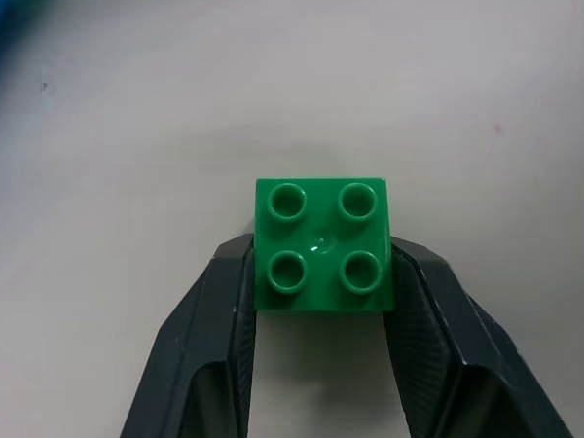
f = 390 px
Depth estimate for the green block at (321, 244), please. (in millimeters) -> 88 millimeters
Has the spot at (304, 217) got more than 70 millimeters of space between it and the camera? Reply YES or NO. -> YES
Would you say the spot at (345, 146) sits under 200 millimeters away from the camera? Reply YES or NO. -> YES
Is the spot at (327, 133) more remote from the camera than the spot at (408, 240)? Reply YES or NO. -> YES
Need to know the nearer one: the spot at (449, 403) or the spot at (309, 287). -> the spot at (449, 403)
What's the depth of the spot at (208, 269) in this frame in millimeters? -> 76 millimeters
